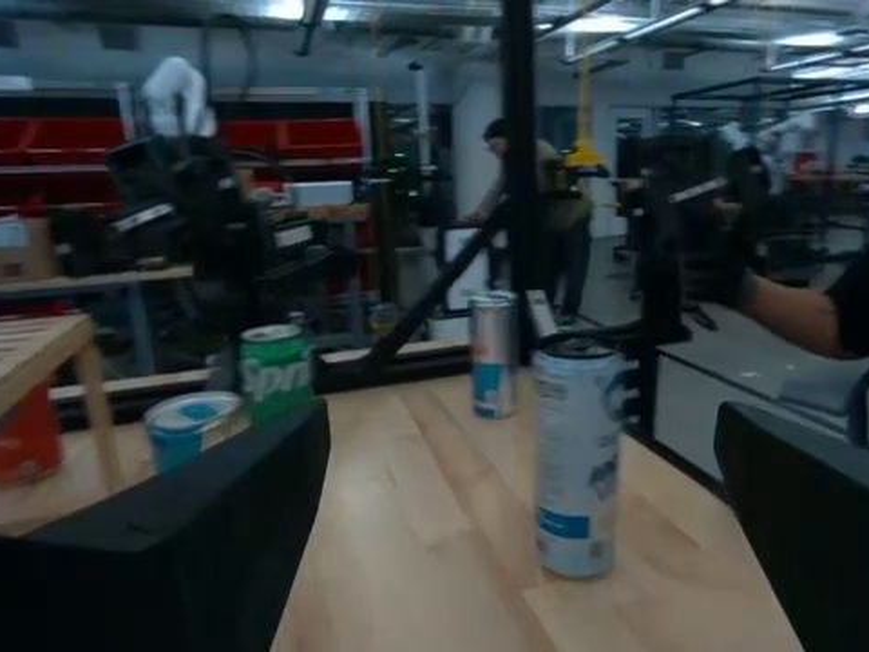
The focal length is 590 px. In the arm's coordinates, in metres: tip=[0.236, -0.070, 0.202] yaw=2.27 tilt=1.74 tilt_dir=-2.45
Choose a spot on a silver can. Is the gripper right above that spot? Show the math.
Silver can: at (576, 453)
Spot straight below the gripper: below the image
Gap right in the image ≈ 0.044 m
Gap up in the image ≈ 0.245 m
Image right, in the arm's axes = (cos(yaw), sin(yaw)) = (cos(2.27), sin(2.27)) = (-0.644, 0.765)
Image up, in the arm's axes = (-sin(yaw), cos(yaw)) = (-0.765, -0.644)
Move = gap right * image right + gap up * image up = 0.044 * (-0.644, 0.765) + 0.245 * (-0.765, -0.644) = (-0.216, -0.124) m
New position = tip + move = (0.236, -0.070) + (-0.216, -0.124) = (0.020, -0.194) m
Distance to move = sqrt((-0.216)^2 + (-0.124)^2) = 0.249 m
Lined up (within 0.02 m)? 0.249 >= 0.02, so no
